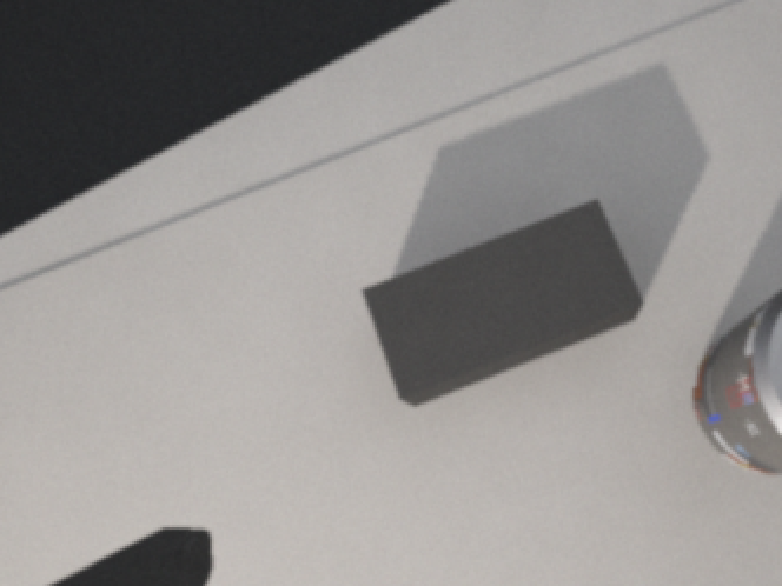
Q1. Would a 10 cm advance of the TCP along its approach vector fall short of the block? Write 1 for yes and 0 for no.
A1. 1

Q2. quick check: the block left or right of the tool tip
Tell me briefly.
A2. My answer: left.

Q3. How much reach is still needed along the approach axis to get level with the point at column 283, row 335? Tell me briefly.
A3. About 25.7 cm.

